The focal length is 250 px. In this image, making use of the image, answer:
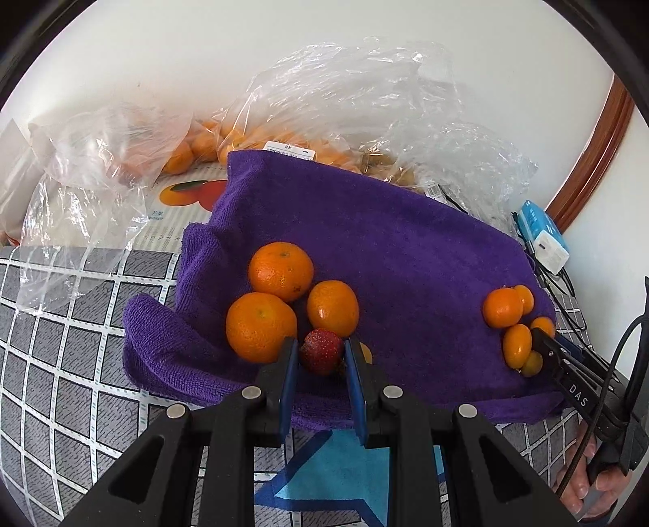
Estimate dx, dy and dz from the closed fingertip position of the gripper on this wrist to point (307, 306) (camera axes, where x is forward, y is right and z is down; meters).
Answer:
(0.016, -0.008, -0.020)

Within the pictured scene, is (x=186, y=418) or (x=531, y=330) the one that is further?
(x=531, y=330)

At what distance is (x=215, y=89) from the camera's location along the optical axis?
239 millimetres

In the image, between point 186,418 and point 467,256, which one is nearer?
point 186,418

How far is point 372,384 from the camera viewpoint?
83mm

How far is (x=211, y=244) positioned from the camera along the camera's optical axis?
0.137 m

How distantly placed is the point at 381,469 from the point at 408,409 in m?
0.090

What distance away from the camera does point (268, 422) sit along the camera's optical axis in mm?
68

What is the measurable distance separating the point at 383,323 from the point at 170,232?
0.606 feet

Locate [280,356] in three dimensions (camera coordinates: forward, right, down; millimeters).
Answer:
(100, -17, 31)

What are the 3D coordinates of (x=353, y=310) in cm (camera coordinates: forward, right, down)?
(14.6, 1.9, 1.7)

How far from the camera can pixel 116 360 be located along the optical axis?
0.111 metres

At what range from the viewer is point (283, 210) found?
20.5 cm

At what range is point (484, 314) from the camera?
0.640ft

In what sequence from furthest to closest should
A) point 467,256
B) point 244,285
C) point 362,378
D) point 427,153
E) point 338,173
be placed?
point 427,153 → point 467,256 → point 338,173 → point 244,285 → point 362,378

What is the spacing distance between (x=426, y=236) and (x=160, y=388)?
0.869 ft

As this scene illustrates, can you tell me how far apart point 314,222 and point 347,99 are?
172 millimetres

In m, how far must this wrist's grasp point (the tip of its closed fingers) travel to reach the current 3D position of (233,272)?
0.070

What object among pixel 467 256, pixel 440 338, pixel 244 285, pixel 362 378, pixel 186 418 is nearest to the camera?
pixel 186 418

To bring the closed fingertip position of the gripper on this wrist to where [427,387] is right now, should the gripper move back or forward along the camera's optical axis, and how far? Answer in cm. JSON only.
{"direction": "forward", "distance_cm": 2.0}

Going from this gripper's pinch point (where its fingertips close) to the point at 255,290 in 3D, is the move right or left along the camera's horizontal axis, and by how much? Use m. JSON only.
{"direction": "left", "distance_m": 0.039}

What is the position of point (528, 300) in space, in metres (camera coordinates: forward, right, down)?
(0.198, 0.222, 0.020)

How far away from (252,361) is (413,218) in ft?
0.680

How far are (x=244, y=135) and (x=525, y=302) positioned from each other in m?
0.355

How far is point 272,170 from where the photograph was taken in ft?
0.664

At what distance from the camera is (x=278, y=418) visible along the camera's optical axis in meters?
0.069

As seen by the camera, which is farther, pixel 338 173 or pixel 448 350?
pixel 338 173
